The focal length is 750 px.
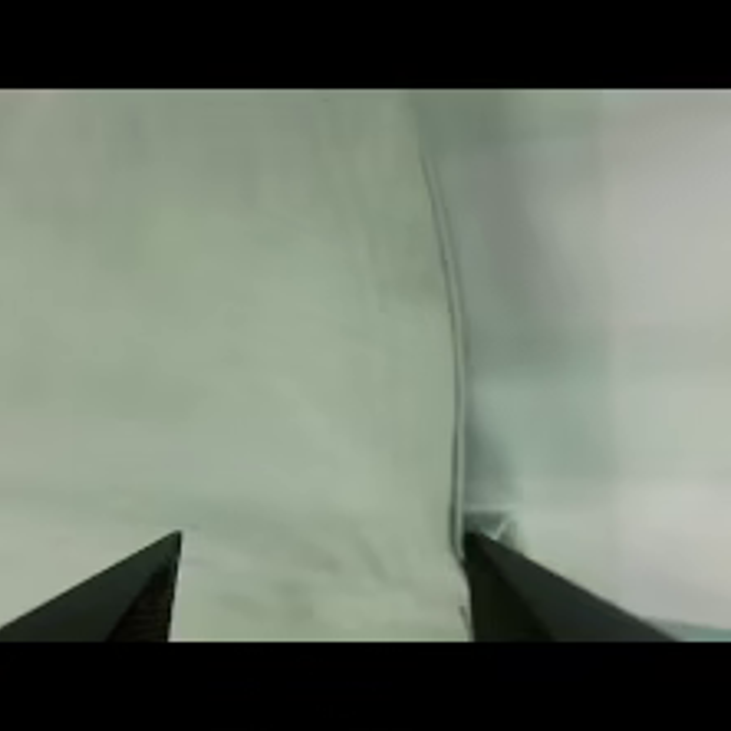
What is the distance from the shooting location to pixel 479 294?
0.604 ft

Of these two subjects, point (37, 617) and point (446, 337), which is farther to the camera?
point (446, 337)

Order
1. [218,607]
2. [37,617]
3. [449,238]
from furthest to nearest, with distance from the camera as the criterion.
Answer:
[218,607] → [449,238] → [37,617]

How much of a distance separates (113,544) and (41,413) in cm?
5.8

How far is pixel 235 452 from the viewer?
23.8cm

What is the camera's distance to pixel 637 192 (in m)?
0.16

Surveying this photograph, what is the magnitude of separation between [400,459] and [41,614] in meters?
0.11

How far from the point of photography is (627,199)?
0.535ft

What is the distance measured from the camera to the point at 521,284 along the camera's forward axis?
0.18 meters

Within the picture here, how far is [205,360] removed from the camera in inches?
8.91

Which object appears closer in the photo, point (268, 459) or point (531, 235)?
point (531, 235)

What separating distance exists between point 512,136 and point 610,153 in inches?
0.80

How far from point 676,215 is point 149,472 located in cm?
18.2

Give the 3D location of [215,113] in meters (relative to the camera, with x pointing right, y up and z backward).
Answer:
(-0.038, 0.063, -0.191)

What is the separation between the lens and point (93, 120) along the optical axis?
0.20 meters

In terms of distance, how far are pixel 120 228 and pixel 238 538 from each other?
0.11 m

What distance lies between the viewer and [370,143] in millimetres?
179

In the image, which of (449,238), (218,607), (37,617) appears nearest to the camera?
(37,617)

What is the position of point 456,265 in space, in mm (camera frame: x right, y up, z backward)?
(21, 24, -183)

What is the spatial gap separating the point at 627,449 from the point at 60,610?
0.436 ft

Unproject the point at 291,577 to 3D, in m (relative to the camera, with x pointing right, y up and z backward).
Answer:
(-0.025, -0.072, -0.250)

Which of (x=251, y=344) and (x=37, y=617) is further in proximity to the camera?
(x=251, y=344)

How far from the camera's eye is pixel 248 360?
0.22 m
